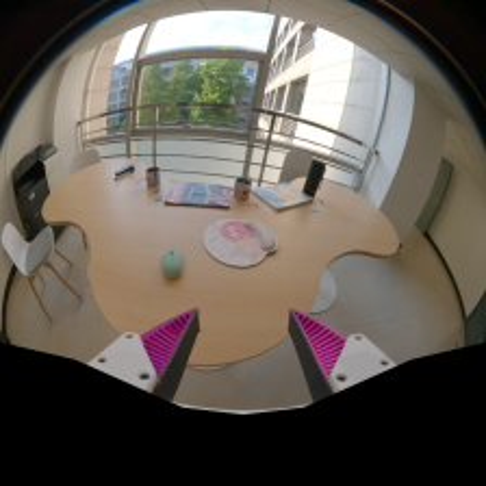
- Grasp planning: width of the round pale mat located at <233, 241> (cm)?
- 23.1 cm
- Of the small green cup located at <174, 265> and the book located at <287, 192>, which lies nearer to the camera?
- the small green cup
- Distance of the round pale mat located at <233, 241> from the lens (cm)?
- 61.6 cm
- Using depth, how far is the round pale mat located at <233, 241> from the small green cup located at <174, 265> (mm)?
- 217 mm
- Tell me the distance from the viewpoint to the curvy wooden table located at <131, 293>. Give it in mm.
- 412 mm
